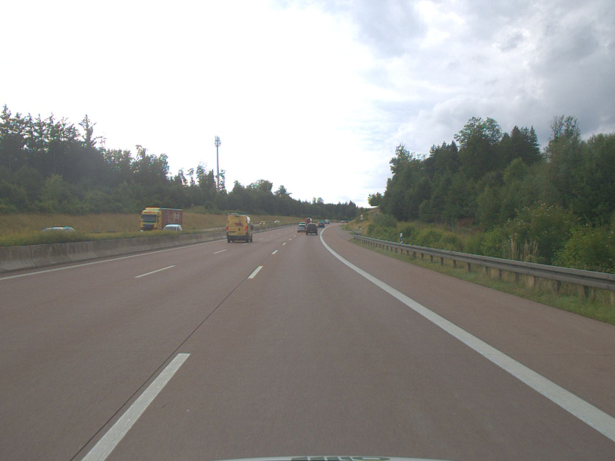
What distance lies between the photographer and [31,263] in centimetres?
2238

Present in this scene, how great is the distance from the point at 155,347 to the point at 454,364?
12.3 ft

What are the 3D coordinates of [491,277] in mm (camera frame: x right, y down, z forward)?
(5517, 1339, 18593)

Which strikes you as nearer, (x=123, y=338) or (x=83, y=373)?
(x=83, y=373)

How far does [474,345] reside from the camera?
830 centimetres

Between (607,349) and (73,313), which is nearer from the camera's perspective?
(607,349)

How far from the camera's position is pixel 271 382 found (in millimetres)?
6205

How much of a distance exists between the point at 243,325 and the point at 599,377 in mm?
5242

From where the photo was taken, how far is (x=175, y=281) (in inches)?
697

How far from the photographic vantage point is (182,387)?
5.98 meters

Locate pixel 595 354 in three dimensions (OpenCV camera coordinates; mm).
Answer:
(3584, 1474, 7744)

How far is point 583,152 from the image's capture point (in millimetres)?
66937

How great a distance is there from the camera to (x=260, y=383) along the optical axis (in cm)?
618

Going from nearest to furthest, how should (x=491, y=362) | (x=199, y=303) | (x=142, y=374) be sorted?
(x=142, y=374) → (x=491, y=362) → (x=199, y=303)

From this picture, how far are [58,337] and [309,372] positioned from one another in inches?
158

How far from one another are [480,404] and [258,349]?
324 centimetres

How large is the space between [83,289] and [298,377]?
10.3 meters

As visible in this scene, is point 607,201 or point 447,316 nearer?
point 447,316

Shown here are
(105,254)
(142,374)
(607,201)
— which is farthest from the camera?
(607,201)

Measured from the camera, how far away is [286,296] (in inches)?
556

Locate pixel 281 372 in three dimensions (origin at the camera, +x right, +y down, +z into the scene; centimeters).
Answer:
(-27, 145, 667)

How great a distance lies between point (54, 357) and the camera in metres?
7.28

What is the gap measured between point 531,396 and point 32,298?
11000 millimetres
